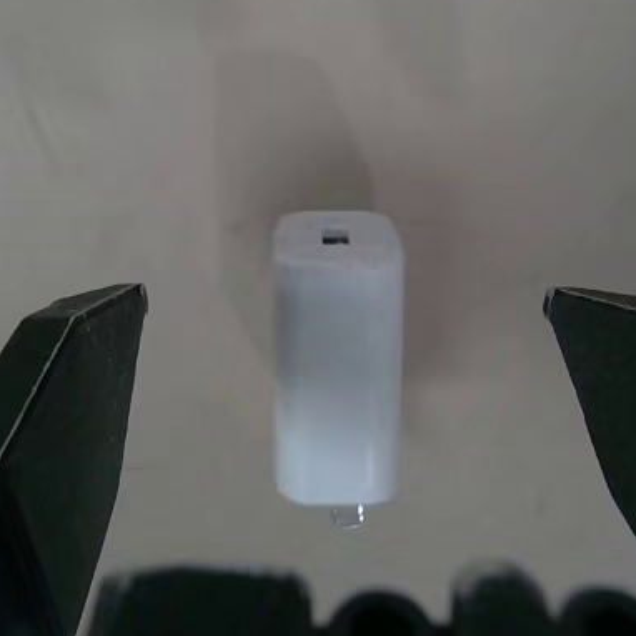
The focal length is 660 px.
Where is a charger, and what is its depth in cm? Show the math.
Pixel: (340, 360)
Edges: (277, 362), (402, 362)
Size in pixels = 402 − 277 = 125 px
Physical size ≈ 2.2 cm
Depth = focal length × physical size ÷ size in pixels = 660 × 2.2 ÷ 125 = 11.6 cm
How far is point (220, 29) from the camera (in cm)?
13.7
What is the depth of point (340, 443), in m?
0.120
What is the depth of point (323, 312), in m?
0.113
